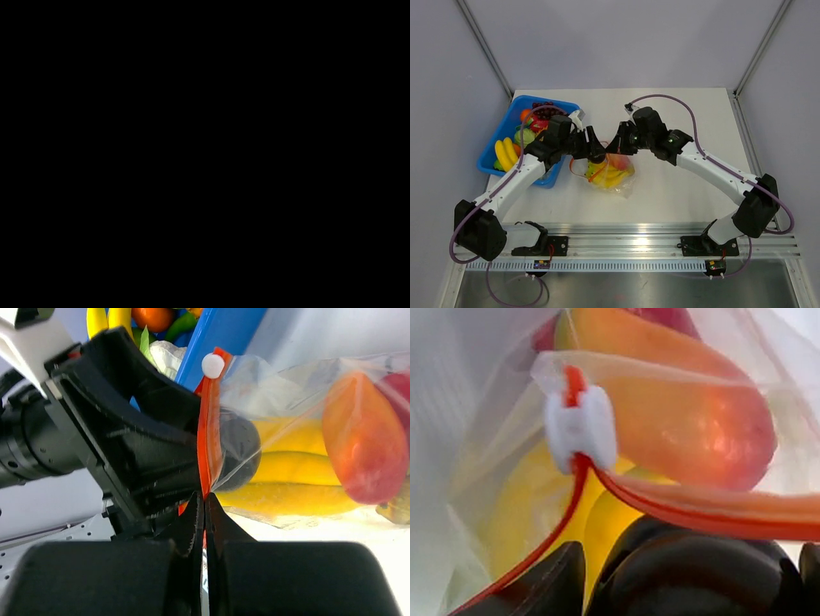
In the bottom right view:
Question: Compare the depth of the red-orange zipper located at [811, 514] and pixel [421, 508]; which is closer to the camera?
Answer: Looks like the red-orange zipper located at [811, 514].

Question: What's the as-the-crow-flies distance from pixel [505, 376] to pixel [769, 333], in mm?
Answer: It's about 190 millimetres.

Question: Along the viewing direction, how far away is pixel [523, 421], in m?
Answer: The camera is 0.288 metres from pixel [523, 421].

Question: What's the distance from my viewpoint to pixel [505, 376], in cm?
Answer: About 29.8 centimetres.

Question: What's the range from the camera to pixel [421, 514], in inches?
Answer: Depth: 11.3 inches.

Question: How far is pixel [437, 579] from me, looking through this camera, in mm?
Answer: I'd estimate 291 millimetres.

